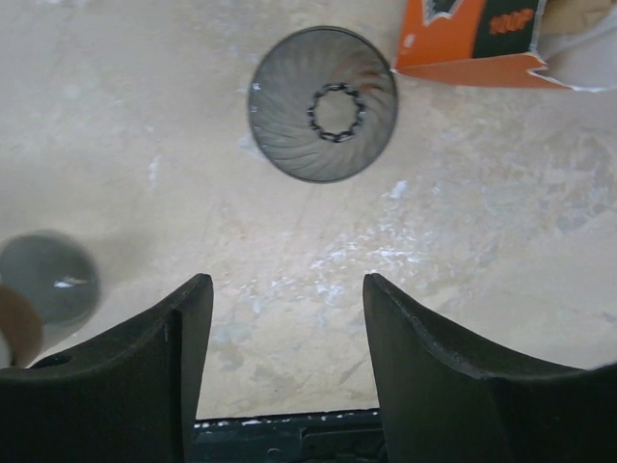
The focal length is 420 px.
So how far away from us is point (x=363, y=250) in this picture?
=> about 34.2 centimeters
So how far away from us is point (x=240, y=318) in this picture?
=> about 35.4 centimeters
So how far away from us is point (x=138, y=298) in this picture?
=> about 34.2 centimeters
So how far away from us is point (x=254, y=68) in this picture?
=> about 29.7 centimeters
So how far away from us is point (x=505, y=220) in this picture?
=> about 34.3 centimeters
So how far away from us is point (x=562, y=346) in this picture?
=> about 38.2 centimeters
